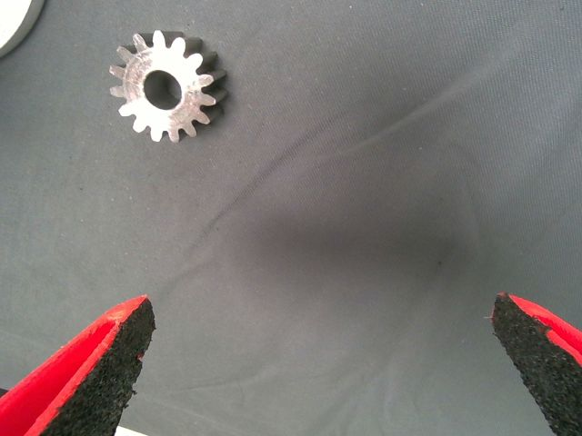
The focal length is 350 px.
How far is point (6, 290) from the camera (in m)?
0.212
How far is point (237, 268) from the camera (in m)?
0.200
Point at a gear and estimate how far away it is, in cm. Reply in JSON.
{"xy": [162, 85], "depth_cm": 14.0}
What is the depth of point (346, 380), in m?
0.241
